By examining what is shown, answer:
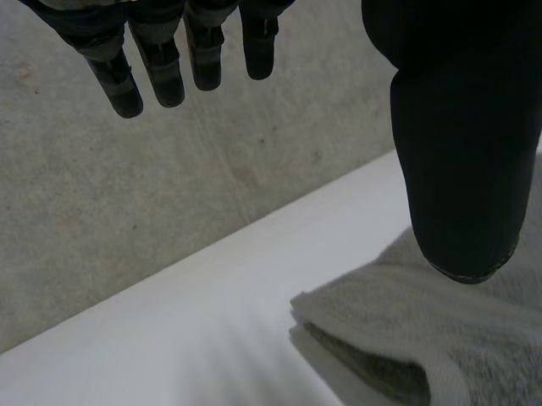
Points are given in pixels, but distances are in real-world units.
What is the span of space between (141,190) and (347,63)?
54.6 centimetres

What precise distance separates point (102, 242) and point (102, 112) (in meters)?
0.24

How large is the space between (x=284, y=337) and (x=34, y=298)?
1.638 ft

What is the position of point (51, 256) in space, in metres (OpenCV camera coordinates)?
(-0.387, 0.090, 0.578)

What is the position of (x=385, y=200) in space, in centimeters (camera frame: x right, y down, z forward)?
(19.0, -1.0, 55.4)

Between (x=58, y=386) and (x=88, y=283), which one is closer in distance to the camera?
(x=58, y=386)

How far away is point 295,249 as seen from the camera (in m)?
0.50

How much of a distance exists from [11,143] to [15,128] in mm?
26

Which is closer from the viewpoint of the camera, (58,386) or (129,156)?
(58,386)

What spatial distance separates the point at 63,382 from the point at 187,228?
1.077 ft

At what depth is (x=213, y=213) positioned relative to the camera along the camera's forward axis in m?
0.69

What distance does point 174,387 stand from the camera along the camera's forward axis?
313 mm

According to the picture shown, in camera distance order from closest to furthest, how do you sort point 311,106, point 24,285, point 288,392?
1. point 288,392
2. point 24,285
3. point 311,106

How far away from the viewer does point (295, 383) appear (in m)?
0.26

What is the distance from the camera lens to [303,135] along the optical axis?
29.62 inches

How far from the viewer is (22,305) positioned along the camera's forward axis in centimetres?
56.8

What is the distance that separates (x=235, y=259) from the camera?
0.56 metres

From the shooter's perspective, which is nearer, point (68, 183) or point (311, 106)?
point (68, 183)

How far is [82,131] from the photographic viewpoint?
0.58 m

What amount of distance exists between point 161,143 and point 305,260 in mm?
369

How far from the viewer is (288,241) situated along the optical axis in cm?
54.4

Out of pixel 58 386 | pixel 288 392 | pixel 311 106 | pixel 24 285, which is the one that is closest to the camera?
pixel 288 392

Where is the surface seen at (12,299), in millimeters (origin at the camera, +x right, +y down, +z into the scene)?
(-443, 161, 562)
